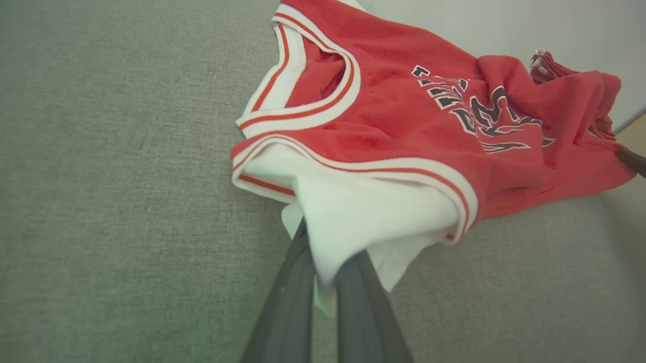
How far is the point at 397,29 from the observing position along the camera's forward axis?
0.849 feet

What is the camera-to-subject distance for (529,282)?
16.9 cm

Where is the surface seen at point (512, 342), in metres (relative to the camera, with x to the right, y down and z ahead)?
(0.119, 0.095, 0.150)

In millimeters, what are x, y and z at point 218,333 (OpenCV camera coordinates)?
(-45, 60, 103)

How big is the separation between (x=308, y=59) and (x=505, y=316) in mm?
236

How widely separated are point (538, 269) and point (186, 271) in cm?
23.2

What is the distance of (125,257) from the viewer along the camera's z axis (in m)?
0.100

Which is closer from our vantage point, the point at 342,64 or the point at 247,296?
the point at 247,296

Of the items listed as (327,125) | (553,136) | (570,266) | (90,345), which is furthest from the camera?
(553,136)

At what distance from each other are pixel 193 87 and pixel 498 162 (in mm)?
192

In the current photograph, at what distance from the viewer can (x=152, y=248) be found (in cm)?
10.5

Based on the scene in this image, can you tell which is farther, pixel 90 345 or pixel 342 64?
pixel 342 64

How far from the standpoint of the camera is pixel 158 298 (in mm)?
99

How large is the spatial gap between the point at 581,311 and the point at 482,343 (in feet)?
0.344

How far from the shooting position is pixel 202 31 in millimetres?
192

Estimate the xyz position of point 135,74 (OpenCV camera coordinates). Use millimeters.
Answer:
(-117, -73, 145)

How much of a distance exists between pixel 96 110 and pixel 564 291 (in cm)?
33.0

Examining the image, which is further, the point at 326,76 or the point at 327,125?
the point at 326,76

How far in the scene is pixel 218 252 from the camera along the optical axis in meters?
0.113

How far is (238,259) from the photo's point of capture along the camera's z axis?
0.115 meters

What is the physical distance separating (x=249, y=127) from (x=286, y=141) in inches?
1.30

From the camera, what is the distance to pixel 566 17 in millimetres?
596

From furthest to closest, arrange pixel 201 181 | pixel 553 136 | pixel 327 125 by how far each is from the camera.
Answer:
1. pixel 553 136
2. pixel 327 125
3. pixel 201 181
